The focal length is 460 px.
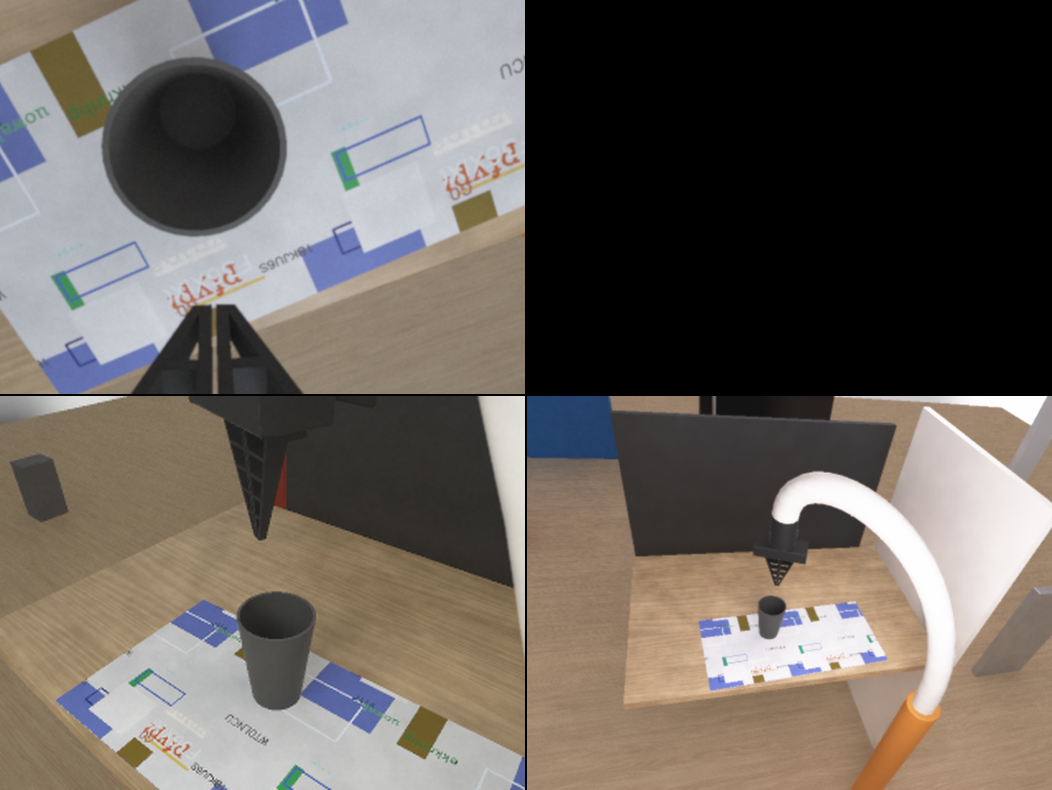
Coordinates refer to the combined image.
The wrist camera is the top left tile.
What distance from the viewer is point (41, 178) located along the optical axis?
30.3 cm

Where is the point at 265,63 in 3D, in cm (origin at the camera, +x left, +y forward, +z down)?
(-0.2, 29.7, -8.6)

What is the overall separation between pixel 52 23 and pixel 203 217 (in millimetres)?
164

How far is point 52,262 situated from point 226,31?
20.1cm

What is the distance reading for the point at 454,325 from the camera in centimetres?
129.4

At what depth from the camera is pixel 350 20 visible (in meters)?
0.294

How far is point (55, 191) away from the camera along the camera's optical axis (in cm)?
30.7

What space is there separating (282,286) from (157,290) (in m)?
0.092

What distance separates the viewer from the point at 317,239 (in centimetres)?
34.4

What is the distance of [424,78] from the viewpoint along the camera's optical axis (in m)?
0.313

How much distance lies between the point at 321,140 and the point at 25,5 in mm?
207

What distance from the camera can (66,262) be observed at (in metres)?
0.326

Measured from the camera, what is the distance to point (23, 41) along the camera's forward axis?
0.274m

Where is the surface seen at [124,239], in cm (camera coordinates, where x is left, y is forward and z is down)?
(9.8, 32.5, 3.0)
